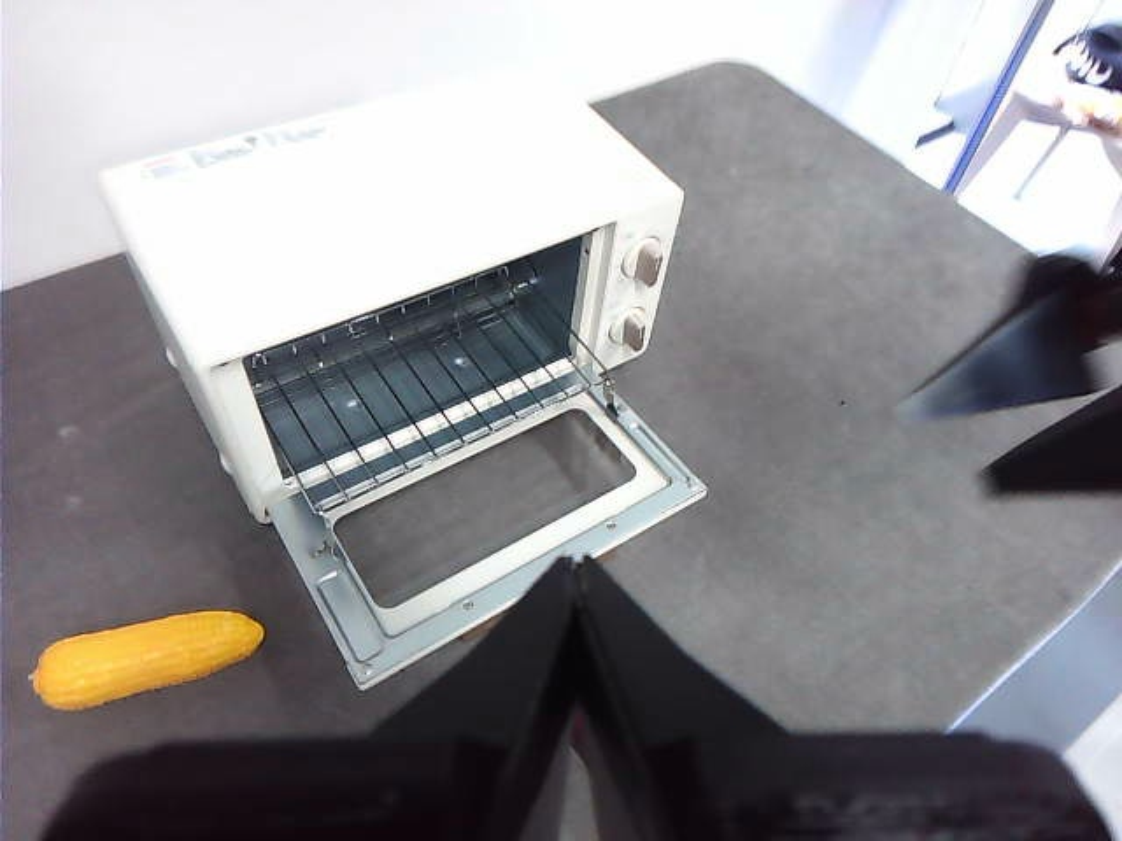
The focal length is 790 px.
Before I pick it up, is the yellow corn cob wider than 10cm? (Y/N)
N.
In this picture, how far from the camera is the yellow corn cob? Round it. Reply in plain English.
I'd estimate 50cm.
